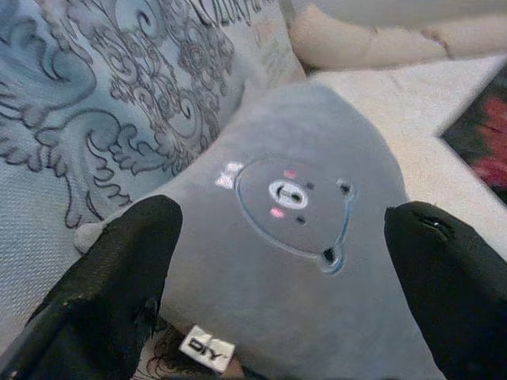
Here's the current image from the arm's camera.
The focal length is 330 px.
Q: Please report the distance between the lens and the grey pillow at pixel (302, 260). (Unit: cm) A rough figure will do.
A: Around 20 cm.
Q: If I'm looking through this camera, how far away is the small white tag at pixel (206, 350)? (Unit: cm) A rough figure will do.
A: 18 cm.
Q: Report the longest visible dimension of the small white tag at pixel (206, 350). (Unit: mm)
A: It comes to about 29 mm.
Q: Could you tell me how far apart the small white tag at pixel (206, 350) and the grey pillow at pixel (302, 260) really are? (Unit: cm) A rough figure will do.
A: About 7 cm.
